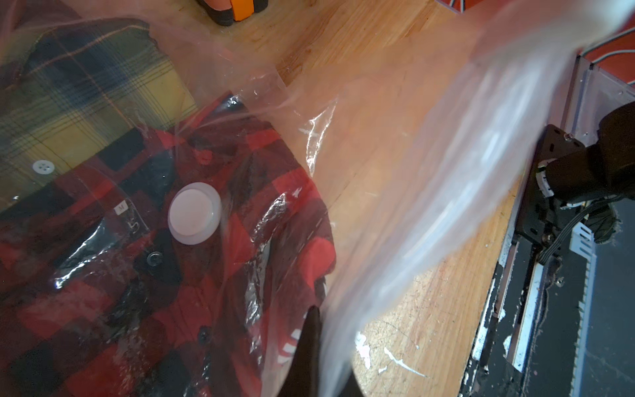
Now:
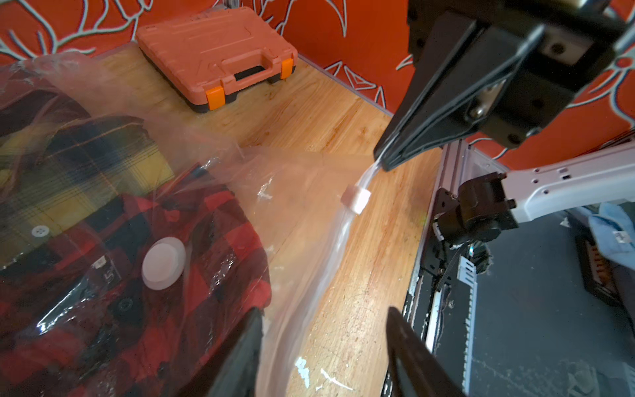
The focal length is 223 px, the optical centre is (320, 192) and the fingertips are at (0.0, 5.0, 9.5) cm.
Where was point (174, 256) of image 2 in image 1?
[208, 205]
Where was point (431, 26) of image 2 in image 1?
out of view
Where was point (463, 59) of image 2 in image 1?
out of view
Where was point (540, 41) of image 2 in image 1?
out of view
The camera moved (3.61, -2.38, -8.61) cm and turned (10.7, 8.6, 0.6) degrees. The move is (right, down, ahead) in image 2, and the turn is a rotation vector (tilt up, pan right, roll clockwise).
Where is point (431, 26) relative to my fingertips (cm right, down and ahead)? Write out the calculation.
Match in image 1: out of view, so can't triangulate
Depth by eye ~ 14.7 cm
Right of the camera ~ 7.3 cm
Down from the camera ~ -10.3 cm
Offset = (right, down, depth) - fingertips = (7.3, -10.3, 14.7) - (0.0, 5.0, 9.5) = (7.3, -15.3, 5.2) cm
Between the fingers? no
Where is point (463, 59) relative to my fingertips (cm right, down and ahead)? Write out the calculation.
Match in image 1: out of view, so can't triangulate
Depth by eye ~ 11.9 cm
Right of the camera ~ 7.6 cm
Down from the camera ~ -6.7 cm
Offset = (right, down, depth) - fingertips = (7.6, -6.7, 11.9) - (0.0, 5.0, 9.5) = (7.6, -11.7, 2.4) cm
Between the fingers? no
